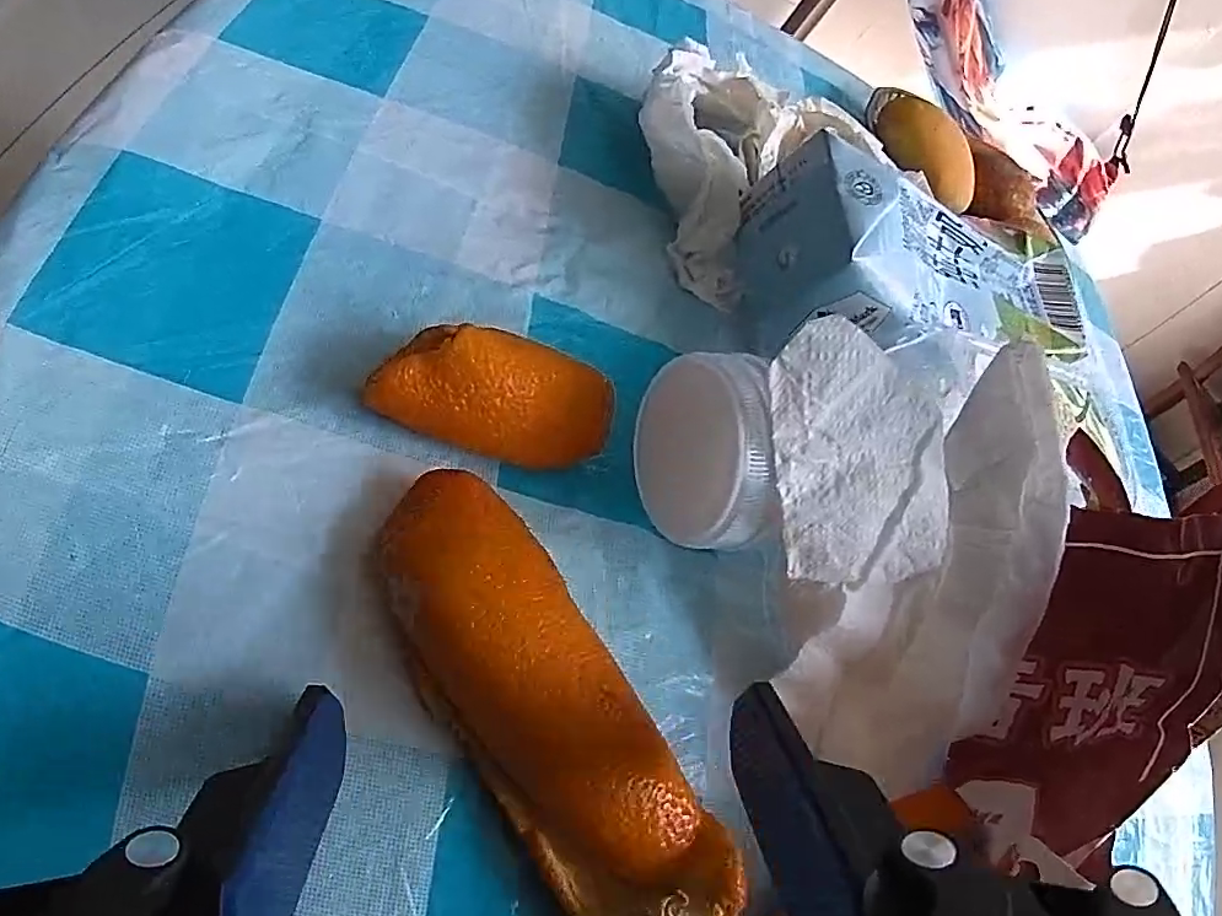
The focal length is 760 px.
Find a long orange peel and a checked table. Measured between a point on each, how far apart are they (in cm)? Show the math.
Long orange peel: pixel (552, 716), depth ≈ 12.3 cm
Checked table: pixel (107, 300), depth ≈ 13.7 cm
Offset across the image ≈ 12.1 cm
Depth offset = 13.7 - 12.3 = 1.4 cm
Total distance = sqrt(offset across the image^2 + depth offset^2) = sqrt(12.1^2 + 1.4^2) = 12.2 cm
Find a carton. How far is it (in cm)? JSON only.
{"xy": [832, 225], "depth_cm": 16.5}
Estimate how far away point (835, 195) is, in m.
0.163
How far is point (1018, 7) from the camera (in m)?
0.600
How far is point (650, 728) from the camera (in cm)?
12.8
